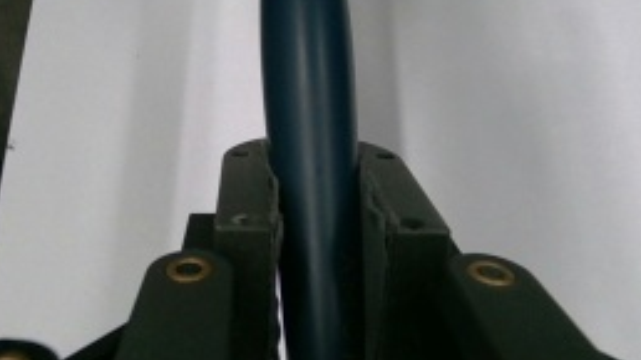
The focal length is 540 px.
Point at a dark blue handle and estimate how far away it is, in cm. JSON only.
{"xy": [311, 95], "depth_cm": 8.8}
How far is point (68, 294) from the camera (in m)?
0.181
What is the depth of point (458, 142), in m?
0.206
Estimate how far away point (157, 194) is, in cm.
19.5
